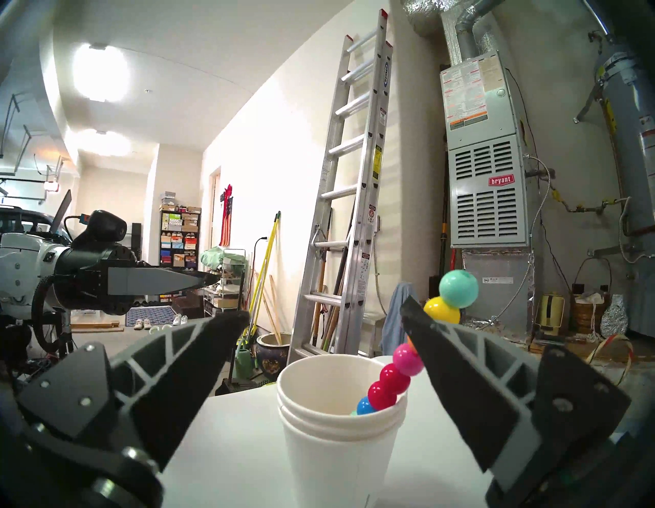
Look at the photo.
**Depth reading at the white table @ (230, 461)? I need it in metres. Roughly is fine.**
0.2 m

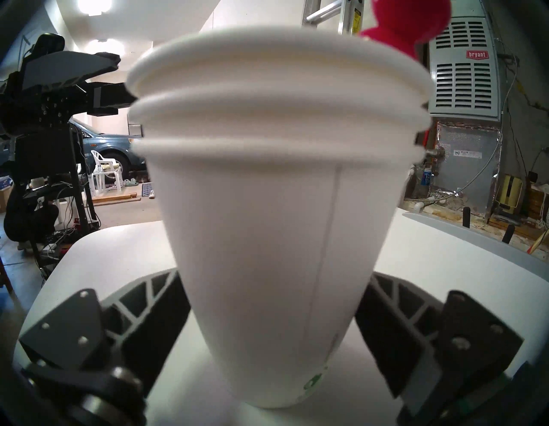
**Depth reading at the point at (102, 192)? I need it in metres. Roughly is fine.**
3.7 m

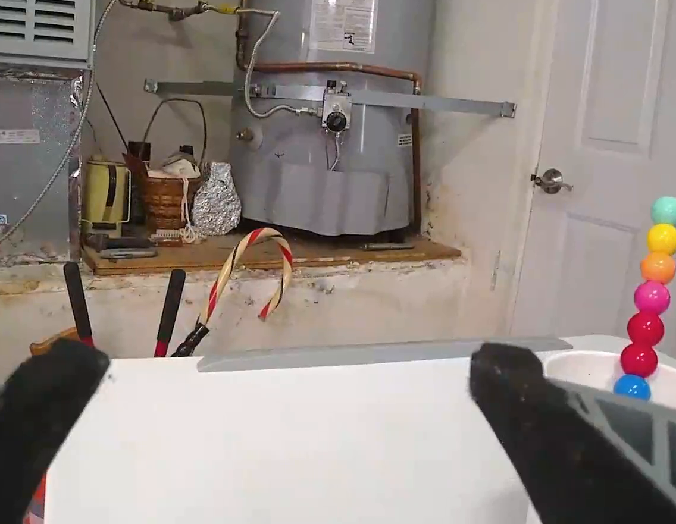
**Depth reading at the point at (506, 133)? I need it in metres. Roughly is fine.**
1.7 m

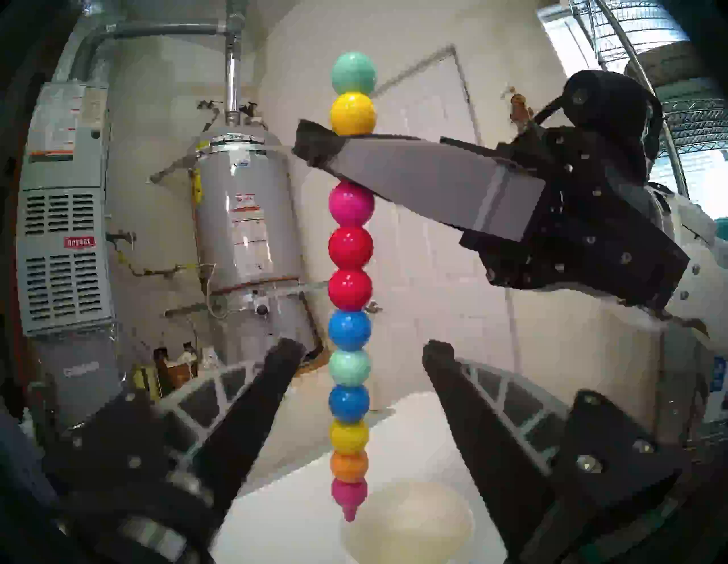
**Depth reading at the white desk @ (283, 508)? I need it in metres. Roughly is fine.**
0.3 m

